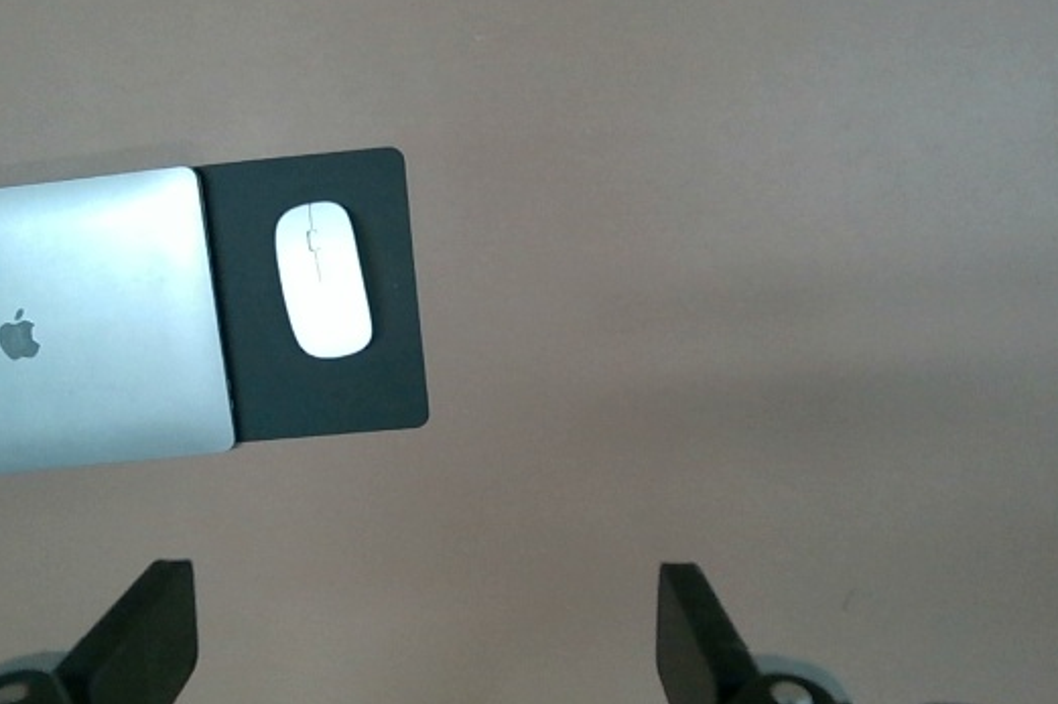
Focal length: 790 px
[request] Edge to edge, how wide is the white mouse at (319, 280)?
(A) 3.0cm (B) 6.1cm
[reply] B
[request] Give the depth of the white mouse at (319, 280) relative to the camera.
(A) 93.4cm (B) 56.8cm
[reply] B
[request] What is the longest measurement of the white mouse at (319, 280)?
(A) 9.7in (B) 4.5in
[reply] B
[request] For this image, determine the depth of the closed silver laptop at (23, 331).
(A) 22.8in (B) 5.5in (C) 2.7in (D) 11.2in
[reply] A
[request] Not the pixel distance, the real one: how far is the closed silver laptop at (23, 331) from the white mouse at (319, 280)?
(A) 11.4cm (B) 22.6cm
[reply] B
